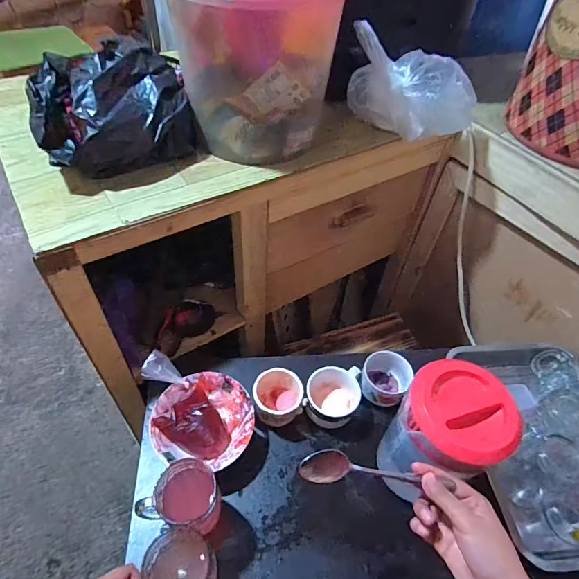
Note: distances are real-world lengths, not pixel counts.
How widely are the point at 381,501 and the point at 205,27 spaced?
2.292 feet

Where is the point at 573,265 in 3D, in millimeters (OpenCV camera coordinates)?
(531, -45, 759)

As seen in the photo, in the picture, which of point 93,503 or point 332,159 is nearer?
point 332,159

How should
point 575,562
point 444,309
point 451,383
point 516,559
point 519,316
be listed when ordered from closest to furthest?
point 516,559, point 451,383, point 575,562, point 519,316, point 444,309

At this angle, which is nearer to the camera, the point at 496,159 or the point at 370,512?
the point at 370,512

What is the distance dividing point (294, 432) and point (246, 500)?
12.7 centimetres

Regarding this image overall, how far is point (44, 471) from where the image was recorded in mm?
1363

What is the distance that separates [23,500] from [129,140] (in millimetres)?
1315

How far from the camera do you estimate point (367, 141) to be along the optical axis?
2.503 ft

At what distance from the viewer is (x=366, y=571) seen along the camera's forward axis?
56.2 centimetres

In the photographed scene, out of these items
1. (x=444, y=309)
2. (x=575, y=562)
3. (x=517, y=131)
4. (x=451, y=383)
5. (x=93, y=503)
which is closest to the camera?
(x=451, y=383)

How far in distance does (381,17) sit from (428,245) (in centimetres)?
50.8

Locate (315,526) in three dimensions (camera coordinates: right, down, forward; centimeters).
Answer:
(3.8, 34.8, 59.7)

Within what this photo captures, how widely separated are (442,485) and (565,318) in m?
0.592

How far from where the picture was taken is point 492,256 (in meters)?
0.896

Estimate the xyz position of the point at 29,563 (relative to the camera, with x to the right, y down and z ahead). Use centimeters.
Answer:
(-76.3, 80.3, 119.2)

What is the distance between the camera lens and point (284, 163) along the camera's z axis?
0.654 meters

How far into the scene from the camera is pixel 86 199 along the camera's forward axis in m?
0.574

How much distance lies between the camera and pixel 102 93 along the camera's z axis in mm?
557

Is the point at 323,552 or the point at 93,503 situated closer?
the point at 323,552

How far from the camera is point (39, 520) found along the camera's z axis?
49.87 inches

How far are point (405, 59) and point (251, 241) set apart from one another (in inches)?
15.31

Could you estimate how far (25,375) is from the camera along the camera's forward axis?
1.557 metres
